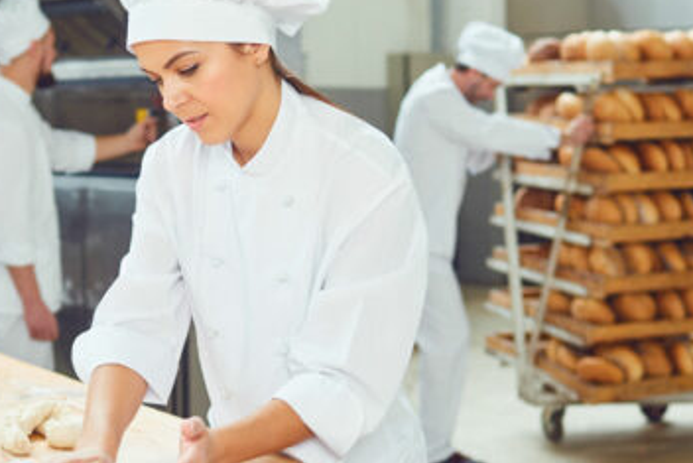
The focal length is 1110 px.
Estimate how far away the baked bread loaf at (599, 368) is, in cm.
409.4
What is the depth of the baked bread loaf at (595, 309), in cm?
409.4
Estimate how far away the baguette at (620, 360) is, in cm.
412.5
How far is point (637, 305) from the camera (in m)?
4.148
